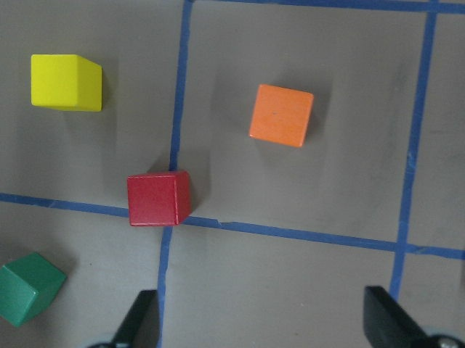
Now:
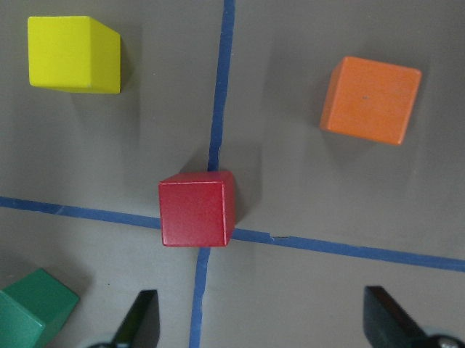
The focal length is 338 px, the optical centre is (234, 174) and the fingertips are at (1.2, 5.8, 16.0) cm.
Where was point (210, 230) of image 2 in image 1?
[165, 213]
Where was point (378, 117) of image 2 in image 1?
[284, 127]
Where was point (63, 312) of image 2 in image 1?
[53, 286]
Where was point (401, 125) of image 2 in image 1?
[300, 132]
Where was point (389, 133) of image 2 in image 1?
[292, 138]
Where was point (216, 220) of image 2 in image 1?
[170, 205]
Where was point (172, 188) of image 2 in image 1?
[137, 181]
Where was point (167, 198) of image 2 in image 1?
[133, 188]
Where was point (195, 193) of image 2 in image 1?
[154, 184]
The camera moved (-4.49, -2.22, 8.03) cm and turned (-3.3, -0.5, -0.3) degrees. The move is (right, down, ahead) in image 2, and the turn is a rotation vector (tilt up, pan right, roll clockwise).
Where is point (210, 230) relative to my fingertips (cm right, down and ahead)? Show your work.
Same point in image 1: (165, 213)
Lens distortion: small
With the camera's turn undone = (165, 213) rotated by (3.3, 0.5, 0.3) degrees = (168, 193)
Shift in x = 168 − 210 = -42 px
Pixels from centre = 168 − 234 = -66 px
Depth = (focal length × move right − pixels from centre × move ahead) / shift = (338 × (-4.49) − (-66) × 8.03) / (-42) = (-1517.62 − (-529.98)) / (-42) = -987.64 / (-42) = 23.5 cm
Right of the camera = (x − centre x) × depth / focal length = (210 − 234) × 23.5 / 338 = -1.7 cm
Down from the camera = (y − centre y) × depth / focal length = (230 − 174) × 23.5 / 338 = 3.9 cm
Offset = (right, down, depth) − fingertips = (-1.7, 3.9, 23.5) − (1.2, 5.8, 16.0) = (-2.9, -1.9, 7.5) cm
Would the fingertips close on that exact spot? no
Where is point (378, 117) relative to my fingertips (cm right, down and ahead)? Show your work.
Same point in image 1: (284, 127)
Lens distortion: small
With the camera's turn undone = (284, 127) rotated by (3.3, 0.5, 0.3) degrees = (288, 107)
Shift in x = 288 − 378 = -90 px
Pixels from centre = 288 − 234 = 54 px
Depth = (focal length × move right − pixels from centre × move ahead) / shift = (338 × (-4.49) − 54 × 8.03) / (-90) = (-1517.62 − 433.62) / (-90) = -1951.24 / (-90) = 21.7 cm
Right of the camera = (x − centre x) × depth / focal length = (378 − 234) × 21.7 / 338 = 9.2 cm
Down from the camera = (y − centre y) × depth / focal length = (117 − 174) × 21.7 / 338 = -3.7 cm
Offset = (right, down, depth) − fingertips = (9.2, -3.7, 21.7) − (1.2, 5.8, 16.0) = (8.0, -9.5, 5.7) cm
Would the fingertips close on that exact spot? no
